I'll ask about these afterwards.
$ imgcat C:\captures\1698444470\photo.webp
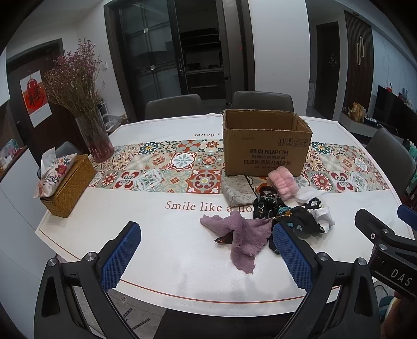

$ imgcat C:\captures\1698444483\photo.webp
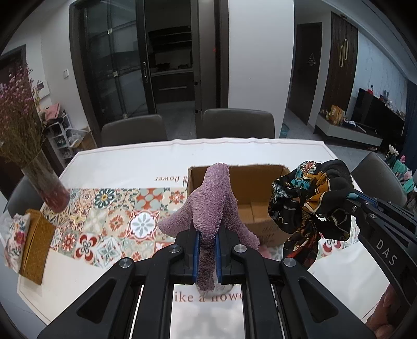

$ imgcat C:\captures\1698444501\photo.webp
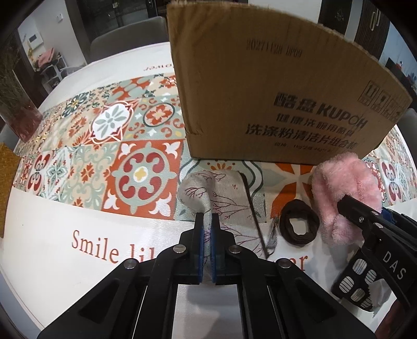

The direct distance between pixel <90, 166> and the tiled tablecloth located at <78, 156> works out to 1.7 inches.
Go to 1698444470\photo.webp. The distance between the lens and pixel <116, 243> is 3.1 inches.
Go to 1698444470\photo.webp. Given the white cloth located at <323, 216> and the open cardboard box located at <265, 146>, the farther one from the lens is the open cardboard box.
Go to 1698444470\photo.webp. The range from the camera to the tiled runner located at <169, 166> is 21.4 inches.
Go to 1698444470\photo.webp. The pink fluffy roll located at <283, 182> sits 14.5 inches from the camera.
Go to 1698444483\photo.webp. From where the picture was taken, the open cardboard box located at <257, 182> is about 15.6 inches away.
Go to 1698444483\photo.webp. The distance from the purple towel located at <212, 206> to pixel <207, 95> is 65.7 inches.
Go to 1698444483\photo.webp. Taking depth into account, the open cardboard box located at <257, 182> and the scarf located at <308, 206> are 10.4 inches apart.
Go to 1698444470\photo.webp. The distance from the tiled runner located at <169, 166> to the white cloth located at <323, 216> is 18.9 inches.
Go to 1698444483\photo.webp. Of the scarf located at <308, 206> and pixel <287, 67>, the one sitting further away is pixel <287, 67>.
